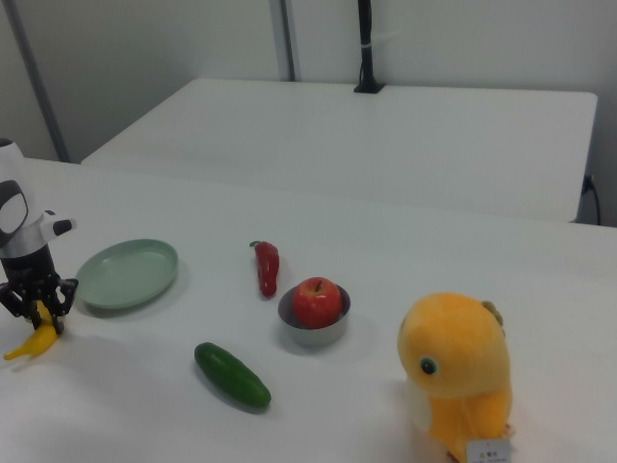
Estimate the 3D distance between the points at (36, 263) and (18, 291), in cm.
8.3
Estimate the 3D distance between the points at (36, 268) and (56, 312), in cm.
10.4
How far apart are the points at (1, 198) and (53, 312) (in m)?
0.274
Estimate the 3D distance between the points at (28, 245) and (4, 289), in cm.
13.1
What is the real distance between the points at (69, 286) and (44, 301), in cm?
5.2
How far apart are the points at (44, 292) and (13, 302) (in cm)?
6.9
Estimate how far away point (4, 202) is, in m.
0.897
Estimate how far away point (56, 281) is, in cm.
107.1
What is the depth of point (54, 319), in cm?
110.7
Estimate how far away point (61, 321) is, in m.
1.115
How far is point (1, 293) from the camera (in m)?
1.079
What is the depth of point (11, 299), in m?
1.092
